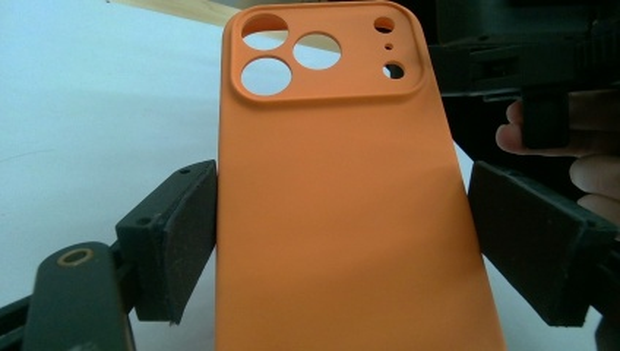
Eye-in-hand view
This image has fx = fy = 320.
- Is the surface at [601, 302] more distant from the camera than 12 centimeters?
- no
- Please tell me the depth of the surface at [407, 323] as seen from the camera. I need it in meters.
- roughly 0.083 meters
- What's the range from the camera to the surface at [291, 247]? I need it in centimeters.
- roughly 8.7 centimeters
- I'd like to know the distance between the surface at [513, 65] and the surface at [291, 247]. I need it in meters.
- roughly 0.141 meters
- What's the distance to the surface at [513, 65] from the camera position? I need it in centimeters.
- roughly 15.1 centimeters
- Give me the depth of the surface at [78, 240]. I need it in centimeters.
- roughly 13.8 centimeters
